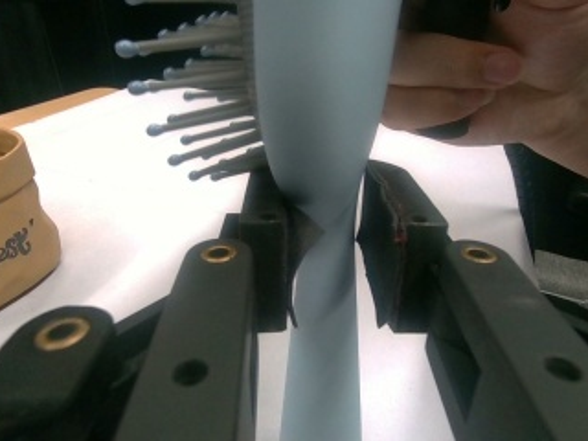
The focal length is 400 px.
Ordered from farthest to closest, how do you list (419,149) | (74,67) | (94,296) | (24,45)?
(24,45) > (74,67) > (419,149) > (94,296)

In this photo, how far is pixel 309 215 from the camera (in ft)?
0.314

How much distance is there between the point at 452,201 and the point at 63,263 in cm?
28.7

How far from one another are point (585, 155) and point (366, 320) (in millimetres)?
144

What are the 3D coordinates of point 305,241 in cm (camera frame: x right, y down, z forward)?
(0.3, 0.5, 9.3)

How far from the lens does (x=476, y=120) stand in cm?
17.1

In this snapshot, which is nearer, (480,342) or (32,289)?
(480,342)

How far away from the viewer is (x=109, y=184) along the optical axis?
1.066 ft

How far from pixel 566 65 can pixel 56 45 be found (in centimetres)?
143.9

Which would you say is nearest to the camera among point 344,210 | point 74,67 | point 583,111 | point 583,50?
point 344,210

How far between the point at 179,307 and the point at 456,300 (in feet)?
0.155

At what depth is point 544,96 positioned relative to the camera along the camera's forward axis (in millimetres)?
175

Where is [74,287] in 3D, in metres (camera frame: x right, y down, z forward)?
(-0.123, 0.038, 0.224)

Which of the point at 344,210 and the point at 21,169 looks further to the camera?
the point at 21,169

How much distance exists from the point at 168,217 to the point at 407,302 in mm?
236

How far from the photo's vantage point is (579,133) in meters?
0.192

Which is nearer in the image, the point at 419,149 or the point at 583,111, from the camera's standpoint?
the point at 583,111

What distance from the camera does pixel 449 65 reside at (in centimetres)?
13.9

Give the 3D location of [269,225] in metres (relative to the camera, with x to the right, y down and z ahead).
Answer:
(-0.005, 0.001, 0.081)

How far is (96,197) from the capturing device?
1.008 feet

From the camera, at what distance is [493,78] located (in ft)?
0.451

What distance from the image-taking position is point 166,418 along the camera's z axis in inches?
1.76

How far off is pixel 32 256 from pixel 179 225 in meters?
0.092
